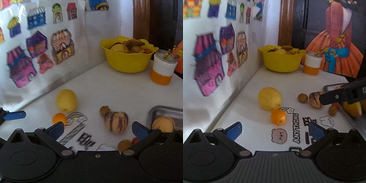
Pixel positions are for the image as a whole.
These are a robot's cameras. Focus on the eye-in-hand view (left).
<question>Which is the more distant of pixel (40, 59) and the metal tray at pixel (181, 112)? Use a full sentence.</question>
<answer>Between pixel (40, 59) and the metal tray at pixel (181, 112), the object deeper in the scene is pixel (40, 59).</answer>
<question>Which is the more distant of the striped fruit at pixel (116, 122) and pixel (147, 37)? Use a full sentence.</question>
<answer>Between the striped fruit at pixel (116, 122) and pixel (147, 37), the object deeper in the scene is pixel (147, 37).</answer>
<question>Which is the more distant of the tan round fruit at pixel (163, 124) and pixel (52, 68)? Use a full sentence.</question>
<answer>Between the tan round fruit at pixel (163, 124) and pixel (52, 68), the object deeper in the scene is pixel (52, 68).</answer>
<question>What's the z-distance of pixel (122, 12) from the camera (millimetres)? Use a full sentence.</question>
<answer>Relative to the camera, pixel (122, 12) sits at a depth of 367 mm.</answer>
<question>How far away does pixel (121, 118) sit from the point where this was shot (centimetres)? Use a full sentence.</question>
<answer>The camera sees pixel (121, 118) at a depth of 18.5 cm.</answer>
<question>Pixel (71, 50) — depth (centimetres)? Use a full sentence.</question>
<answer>The estimated depth of pixel (71, 50) from the camera is 31.6 cm.</answer>
